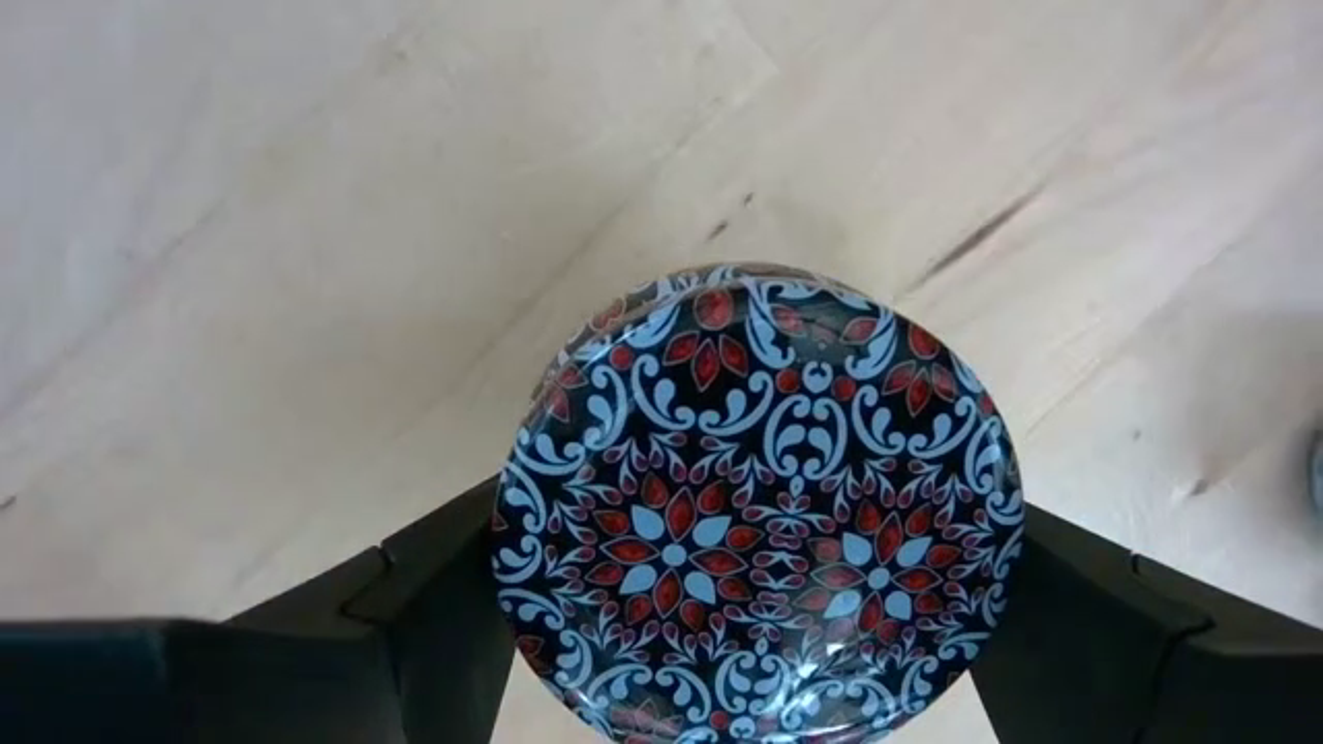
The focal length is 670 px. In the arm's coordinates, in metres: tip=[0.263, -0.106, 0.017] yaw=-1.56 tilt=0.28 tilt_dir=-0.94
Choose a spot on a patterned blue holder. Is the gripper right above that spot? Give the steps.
Patterned blue holder: at (759, 517)
Where the gripper would land: (729, 496)
Offset right in the image: about -0.007 m, ignoring height (the point only appears right of the landing spot because of the viewpoint)
Offset up in the image: about 0.010 m, ignoring height (the point only appears below the landing spot because of the viewpoint)
Image right, in the arm's axes = (cos(yaw), sin(yaw)) = (cos(-1.56), sin(-1.56)) = (0.011, -1.000)
Image up, in the arm's axes = (-sin(yaw), cos(yaw)) = (1.000, 0.011)
Move = offset right * image right + offset up * image up = -0.007 * (0.011, -1.000) + 0.010 * (1.000, 0.011) = (0.010, 0.007) m
Goal = tip + move = (0.263, -0.106) + (0.010, 0.007) = (0.273, -0.099) m
Distance to move = sqrt(0.010^2 + 0.007^2) = 0.012 m
Lined up (within 0.02 m)? 0.012 < 0.02, so yes
